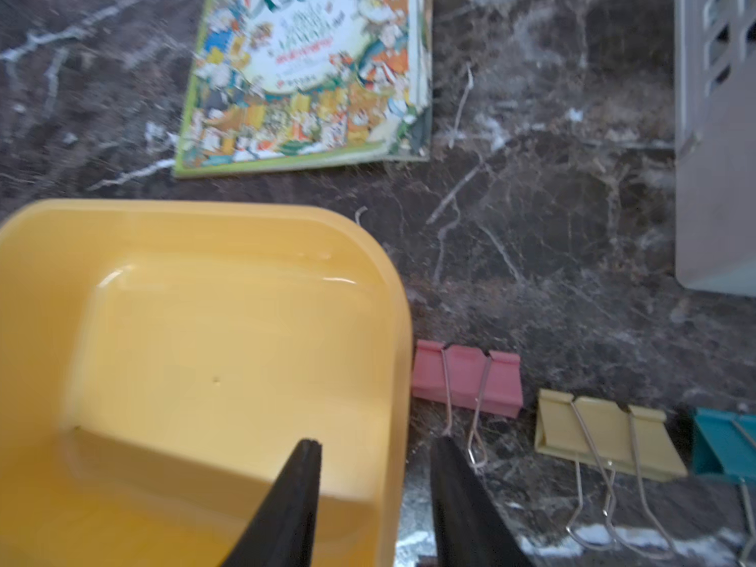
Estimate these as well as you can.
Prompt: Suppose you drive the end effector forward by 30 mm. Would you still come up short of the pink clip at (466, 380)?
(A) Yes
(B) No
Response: A

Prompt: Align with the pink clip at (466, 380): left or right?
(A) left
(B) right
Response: B

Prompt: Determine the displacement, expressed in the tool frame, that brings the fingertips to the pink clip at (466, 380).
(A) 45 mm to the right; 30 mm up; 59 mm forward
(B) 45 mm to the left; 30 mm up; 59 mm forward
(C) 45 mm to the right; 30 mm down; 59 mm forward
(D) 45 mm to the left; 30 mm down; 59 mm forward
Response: C

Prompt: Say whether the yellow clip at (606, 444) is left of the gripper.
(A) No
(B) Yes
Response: A

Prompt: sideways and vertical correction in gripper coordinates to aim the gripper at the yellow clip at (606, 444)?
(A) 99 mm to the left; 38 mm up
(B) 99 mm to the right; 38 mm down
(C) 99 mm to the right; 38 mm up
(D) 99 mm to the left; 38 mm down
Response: B

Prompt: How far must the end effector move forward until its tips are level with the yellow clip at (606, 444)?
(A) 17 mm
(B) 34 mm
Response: B

